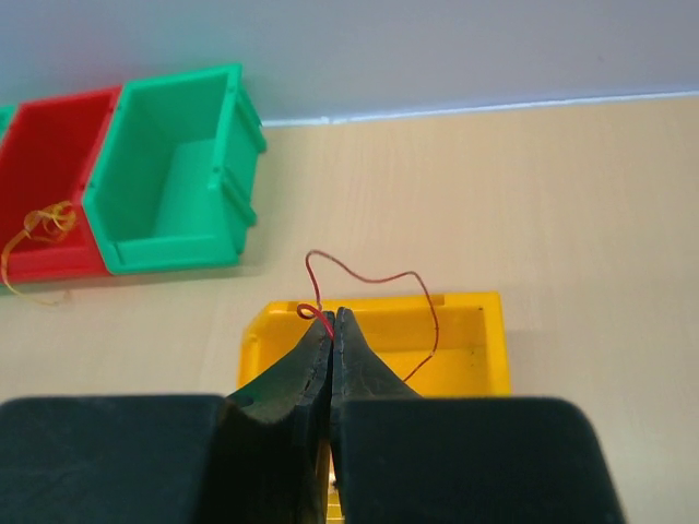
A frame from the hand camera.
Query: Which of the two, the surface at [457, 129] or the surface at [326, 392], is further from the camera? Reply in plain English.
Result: The surface at [457, 129], it's more distant.
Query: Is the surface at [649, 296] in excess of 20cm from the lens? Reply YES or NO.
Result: YES.
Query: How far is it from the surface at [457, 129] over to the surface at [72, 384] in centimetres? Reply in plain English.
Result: Straight line: 40.6cm.
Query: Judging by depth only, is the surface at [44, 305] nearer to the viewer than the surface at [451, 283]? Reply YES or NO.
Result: NO.
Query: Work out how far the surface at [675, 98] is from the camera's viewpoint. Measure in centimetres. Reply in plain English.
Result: Roughly 37.1cm.
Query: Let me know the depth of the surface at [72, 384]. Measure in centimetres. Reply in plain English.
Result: It's 35.8cm away.
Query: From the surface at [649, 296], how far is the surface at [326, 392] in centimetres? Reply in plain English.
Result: roughly 30.5cm
